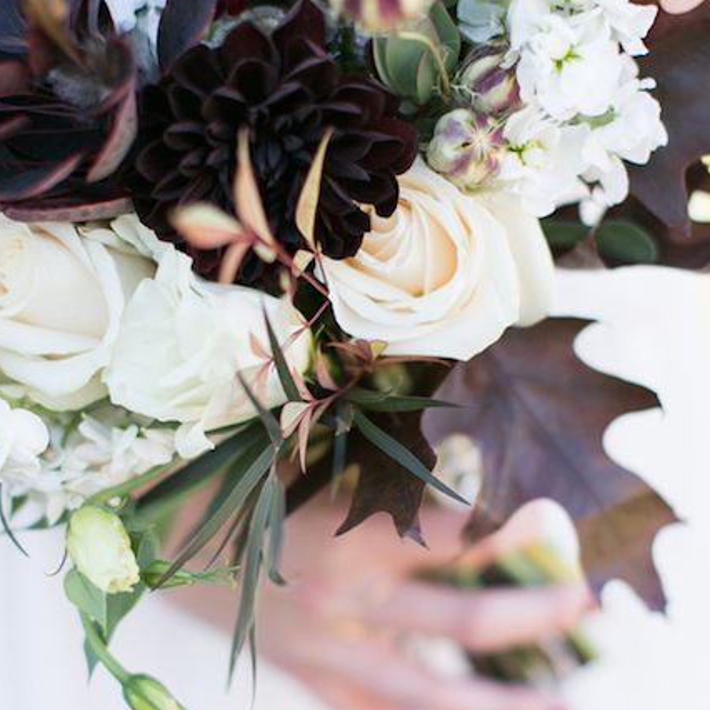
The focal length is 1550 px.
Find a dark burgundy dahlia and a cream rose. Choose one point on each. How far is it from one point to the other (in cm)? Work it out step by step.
Dark burgundy dahlia: pixel (279, 135), depth ≈ 47.0 cm
Cream rose: pixel (444, 270), depth ≈ 50.6 cm
Difference across the image ≈ 6.4 cm
Depth difference = 50.6 − 47.0 = 3.6 cm
Straight-line distance = √(difference across the image² + depth difference²) = √(6.4² + 3.6²) = 7.3 cm
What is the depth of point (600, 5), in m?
0.48
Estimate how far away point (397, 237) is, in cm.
50.4
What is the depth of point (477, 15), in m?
0.50
